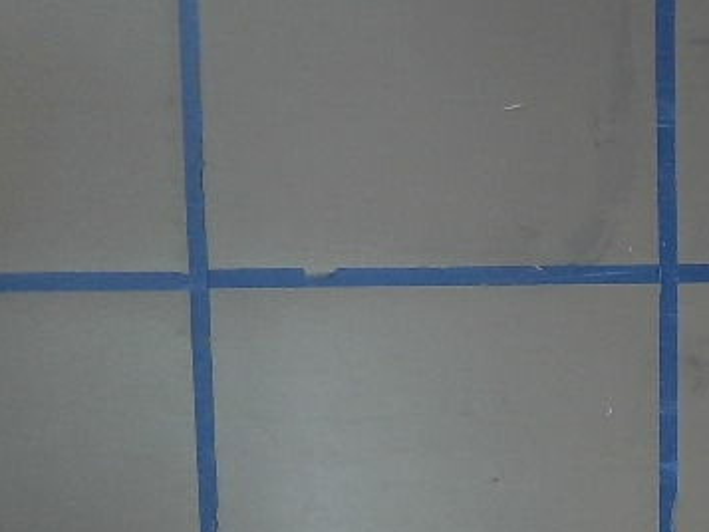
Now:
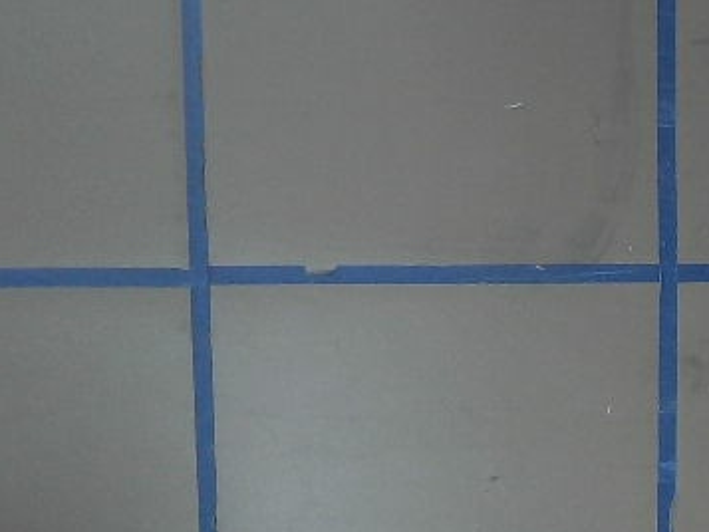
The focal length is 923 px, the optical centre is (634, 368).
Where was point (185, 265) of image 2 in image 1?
[184, 268]
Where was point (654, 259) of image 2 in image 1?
[654, 259]
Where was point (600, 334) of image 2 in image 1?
[601, 335]
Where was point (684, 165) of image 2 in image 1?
[683, 165]
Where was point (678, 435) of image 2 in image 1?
[679, 436]
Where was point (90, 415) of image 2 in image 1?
[90, 420]
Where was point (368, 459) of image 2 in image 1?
[369, 462]
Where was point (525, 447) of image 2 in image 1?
[526, 449]
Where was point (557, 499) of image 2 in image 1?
[558, 500]
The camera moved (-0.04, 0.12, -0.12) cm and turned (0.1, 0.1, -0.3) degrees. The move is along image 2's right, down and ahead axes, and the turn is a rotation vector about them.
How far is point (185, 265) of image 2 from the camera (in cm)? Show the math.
Match in image 1: (184, 268)
Lens distortion: small
With the camera's turn undone = (184, 268) rotated by (-0.1, -0.1, 0.3) degrees = (183, 267)
Disparity in x = 183 - 185 = -2 px, too small to triangulate
Estimated depth ≈ 47.8 cm
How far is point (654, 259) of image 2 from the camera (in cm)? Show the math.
Match in image 1: (654, 259)
Lens distortion: small
With the camera's turn undone = (654, 259) rotated by (-0.1, -0.1, 0.3) degrees = (653, 261)
Disparity in y = 261 - 259 = 2 px, too small to triangulate
Estimated depth ≈ 48.7 cm
